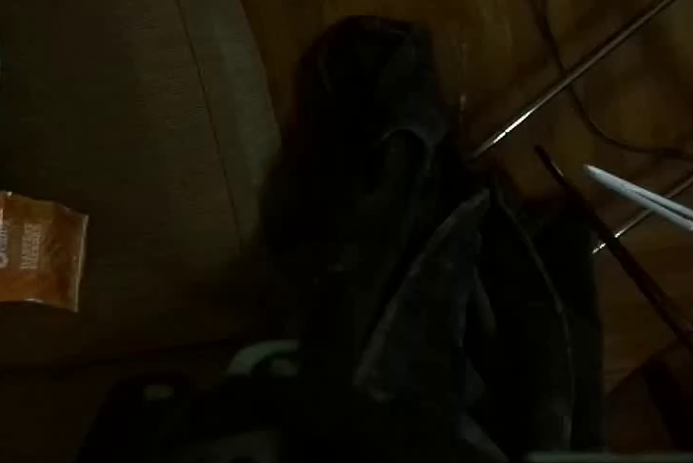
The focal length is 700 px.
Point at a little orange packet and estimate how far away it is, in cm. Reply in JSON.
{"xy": [21, 251], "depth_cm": 81.9}
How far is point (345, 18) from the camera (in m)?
1.196
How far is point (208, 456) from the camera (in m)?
0.108
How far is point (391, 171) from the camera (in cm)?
87.4
